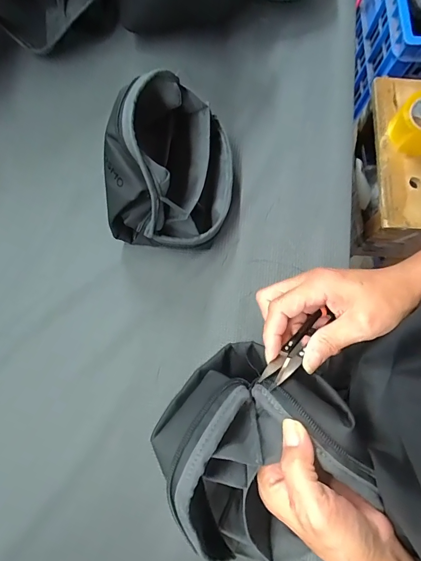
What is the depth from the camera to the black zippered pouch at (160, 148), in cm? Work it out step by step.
Edges: (168, 70), (168, 247)
Actual size across the line of sight: about 18.8 cm
Apparent size = 247 - 70 = 177 px
Focal length: about 350 px
Distance from the camera = focal length * actual size / apparent size = 350 * 18.8 / 177 = 37.2 cm
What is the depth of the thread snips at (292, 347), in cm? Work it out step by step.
Edges: (323, 308), (262, 382)
Actual size across the line of sight: about 7.5 cm
Apparent size = sqrt((323 - 262)^2 + (382 - 308)^2) = 96 px
Distance from the camera = focal length * actual size / apparent size = 350 * 7.5 / 96 = 27.3 cm
